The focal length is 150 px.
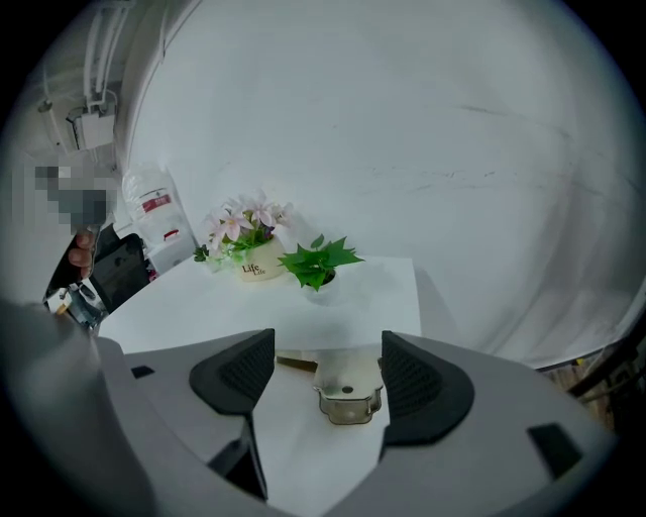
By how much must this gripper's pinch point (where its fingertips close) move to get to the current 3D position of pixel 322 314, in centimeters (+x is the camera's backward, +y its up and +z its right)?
(-11.3, -3.3, 0.4)

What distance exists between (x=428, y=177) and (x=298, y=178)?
12.08 inches

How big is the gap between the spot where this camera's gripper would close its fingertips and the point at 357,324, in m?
0.108

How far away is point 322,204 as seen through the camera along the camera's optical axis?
1.250ft

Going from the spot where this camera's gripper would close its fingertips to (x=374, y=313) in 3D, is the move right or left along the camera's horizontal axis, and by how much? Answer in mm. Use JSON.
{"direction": "right", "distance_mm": 79}

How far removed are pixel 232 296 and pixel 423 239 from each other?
44.9 centimetres

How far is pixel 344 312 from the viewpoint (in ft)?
0.709

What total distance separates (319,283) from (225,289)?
0.278m

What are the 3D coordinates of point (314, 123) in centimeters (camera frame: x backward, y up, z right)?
(-28.7, 30.9, -2.4)

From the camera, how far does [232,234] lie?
0.208 metres

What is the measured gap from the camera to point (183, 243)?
2.512ft

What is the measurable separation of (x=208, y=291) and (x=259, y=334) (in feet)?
1.195

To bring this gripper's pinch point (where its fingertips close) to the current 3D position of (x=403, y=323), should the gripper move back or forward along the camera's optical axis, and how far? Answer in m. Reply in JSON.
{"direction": "forward", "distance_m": 0.073}

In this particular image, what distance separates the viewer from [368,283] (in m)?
0.263

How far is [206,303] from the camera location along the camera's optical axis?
288mm

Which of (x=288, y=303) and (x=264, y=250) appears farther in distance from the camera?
(x=264, y=250)

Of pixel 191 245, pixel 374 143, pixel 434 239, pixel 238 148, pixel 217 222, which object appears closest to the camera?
pixel 217 222

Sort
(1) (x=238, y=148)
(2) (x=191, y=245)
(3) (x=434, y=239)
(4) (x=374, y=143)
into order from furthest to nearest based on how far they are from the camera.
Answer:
(2) (x=191, y=245) → (1) (x=238, y=148) → (3) (x=434, y=239) → (4) (x=374, y=143)

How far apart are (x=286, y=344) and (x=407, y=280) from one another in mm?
222

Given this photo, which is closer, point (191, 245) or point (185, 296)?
point (185, 296)

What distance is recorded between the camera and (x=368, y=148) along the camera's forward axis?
10.90 inches

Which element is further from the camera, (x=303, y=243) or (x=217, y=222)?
(x=303, y=243)

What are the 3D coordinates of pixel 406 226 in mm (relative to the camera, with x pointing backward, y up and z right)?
(-325, 71, 189)

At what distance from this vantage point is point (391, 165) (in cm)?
27.7

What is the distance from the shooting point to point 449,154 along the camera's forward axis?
218 mm

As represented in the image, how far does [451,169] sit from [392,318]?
0.311 metres

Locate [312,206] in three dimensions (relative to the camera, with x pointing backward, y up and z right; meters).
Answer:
(-0.394, 0.135, -0.033)
